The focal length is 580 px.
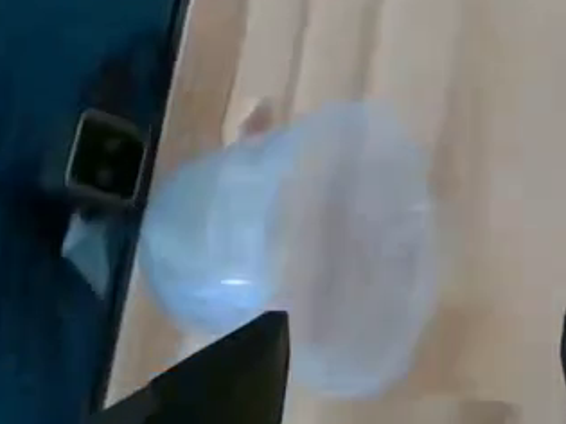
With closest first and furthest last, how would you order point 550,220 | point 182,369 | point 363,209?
point 182,369 < point 550,220 < point 363,209

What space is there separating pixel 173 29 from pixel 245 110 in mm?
91

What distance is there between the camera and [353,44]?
292 millimetres

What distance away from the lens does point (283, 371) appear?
3.91 inches

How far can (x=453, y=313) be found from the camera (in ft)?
0.74

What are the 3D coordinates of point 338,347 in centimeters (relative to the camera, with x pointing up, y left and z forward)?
(-5.9, -2.5, 25.0)

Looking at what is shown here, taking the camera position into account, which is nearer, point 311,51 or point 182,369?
point 182,369

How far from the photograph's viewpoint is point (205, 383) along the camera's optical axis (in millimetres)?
75

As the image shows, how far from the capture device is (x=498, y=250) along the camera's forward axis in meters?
0.22

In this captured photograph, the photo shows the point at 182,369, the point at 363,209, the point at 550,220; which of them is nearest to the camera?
the point at 182,369

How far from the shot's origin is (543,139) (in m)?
0.22

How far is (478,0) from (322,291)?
150 mm

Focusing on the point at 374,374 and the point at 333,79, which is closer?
the point at 374,374

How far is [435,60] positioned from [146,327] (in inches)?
7.91

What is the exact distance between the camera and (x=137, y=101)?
0.36 metres

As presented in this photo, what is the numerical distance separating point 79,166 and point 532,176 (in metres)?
0.23

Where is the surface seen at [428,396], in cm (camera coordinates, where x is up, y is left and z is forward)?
(-7.3, -5.8, 22.1)

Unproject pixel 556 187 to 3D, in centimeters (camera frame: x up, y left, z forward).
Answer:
(1.0, -10.7, 21.4)

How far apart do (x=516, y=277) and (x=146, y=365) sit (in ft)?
0.64

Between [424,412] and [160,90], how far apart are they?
0.813 ft

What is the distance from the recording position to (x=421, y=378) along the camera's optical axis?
0.738 ft

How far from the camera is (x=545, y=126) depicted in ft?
0.73

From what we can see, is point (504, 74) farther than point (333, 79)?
No
